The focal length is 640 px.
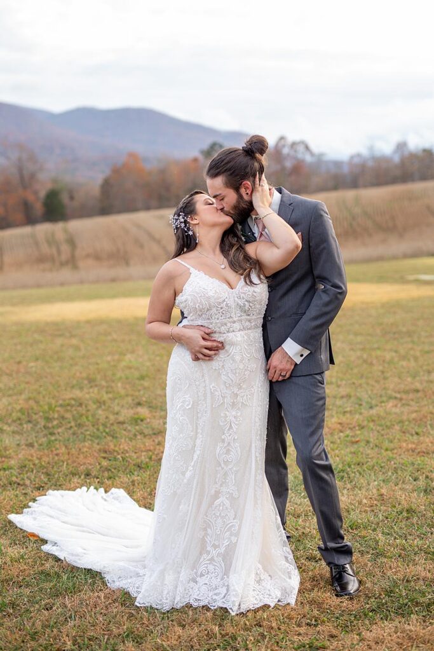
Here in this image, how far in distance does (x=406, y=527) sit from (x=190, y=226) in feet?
9.00

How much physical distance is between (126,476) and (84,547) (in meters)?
1.46

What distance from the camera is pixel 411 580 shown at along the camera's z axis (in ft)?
13.1

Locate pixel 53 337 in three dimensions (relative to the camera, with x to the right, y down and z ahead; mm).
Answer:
(-3689, 266, 14547)

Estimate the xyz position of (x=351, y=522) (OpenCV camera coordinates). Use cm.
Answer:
(102, 149, 488)

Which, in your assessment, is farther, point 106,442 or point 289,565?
point 106,442

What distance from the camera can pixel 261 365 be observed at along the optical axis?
3.96 metres

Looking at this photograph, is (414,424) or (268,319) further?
(414,424)

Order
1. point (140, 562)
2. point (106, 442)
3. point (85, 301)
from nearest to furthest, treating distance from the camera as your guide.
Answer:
point (140, 562) → point (106, 442) → point (85, 301)

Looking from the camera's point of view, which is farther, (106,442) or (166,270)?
(106,442)

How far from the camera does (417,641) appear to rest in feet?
11.0

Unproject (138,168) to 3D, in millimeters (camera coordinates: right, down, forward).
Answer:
(-9269, -18427, 75750)

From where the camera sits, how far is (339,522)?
3.88 m

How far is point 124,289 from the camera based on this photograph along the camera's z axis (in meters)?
26.9

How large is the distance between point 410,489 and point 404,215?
156 ft

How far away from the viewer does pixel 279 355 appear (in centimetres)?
385

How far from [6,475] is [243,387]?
3358 mm

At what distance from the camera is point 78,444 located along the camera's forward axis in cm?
704

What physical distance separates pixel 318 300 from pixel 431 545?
6.58ft

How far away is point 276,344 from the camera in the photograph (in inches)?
155

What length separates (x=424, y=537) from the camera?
181 inches

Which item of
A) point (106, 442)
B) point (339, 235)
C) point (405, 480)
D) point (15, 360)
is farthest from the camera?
point (339, 235)

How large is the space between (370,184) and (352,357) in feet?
208
